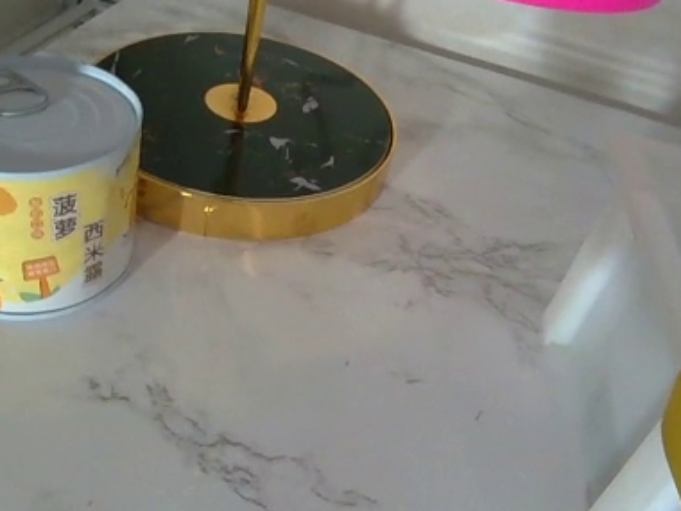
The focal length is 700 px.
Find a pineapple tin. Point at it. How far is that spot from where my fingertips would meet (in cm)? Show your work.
Where the fingertips would meet: at (311, 397), depth ≈ 9.5 cm
Pineapple tin: at (25, 181), depth ≈ 21.1 cm
Ahead = object depth - fingertip depth = 21.1 - 9.5 = 11.6 cm
Right of the fingertips ≈ -8.5 cm
Down from the fingertips ≈ -2.8 cm
Distance = sqrt(ahead^2 + right^2 + down^2) = sqrt(11.6^2 + (-8.5)^2 + (-2.8)^2) = 14.7 cm
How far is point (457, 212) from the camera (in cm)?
33.7
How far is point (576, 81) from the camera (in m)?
0.481
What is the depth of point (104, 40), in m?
0.415
